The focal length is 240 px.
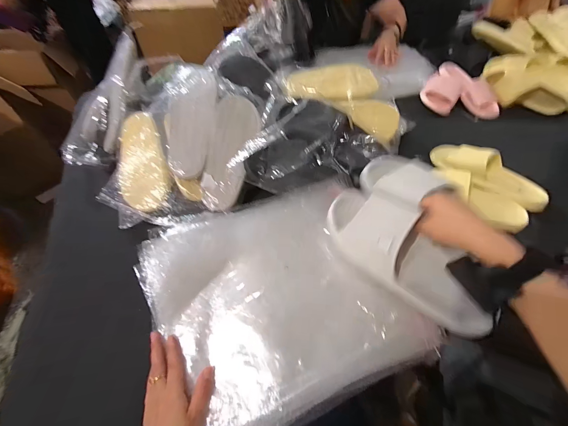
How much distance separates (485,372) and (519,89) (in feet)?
2.758

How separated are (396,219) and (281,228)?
199 mm

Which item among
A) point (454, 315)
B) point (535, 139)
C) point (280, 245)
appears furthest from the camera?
point (535, 139)

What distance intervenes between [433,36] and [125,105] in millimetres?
1688

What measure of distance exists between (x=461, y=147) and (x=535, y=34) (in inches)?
26.21

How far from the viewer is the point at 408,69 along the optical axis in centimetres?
95.8

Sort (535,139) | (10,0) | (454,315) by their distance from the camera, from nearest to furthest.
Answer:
(454,315) → (535,139) → (10,0)

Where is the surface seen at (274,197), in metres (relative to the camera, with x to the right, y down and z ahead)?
(-0.020, -0.032, 0.493)

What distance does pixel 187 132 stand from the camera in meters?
0.519

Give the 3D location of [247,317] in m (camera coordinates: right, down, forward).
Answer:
(-0.056, 0.161, 0.372)

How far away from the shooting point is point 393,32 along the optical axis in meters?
0.953

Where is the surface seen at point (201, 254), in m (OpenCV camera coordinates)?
(-0.141, 0.070, 0.415)

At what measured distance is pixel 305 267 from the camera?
1.368 ft

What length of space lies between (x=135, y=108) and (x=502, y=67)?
3.677 ft

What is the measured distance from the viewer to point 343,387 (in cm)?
32.9

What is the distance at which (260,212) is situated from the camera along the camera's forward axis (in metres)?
0.471

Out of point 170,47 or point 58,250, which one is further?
point 170,47

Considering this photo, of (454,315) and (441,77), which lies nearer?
(454,315)

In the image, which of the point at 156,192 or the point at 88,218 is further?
the point at 88,218

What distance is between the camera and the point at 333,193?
47.6 centimetres

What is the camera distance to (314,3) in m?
1.041

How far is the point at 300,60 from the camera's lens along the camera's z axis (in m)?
0.760

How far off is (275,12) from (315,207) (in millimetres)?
556
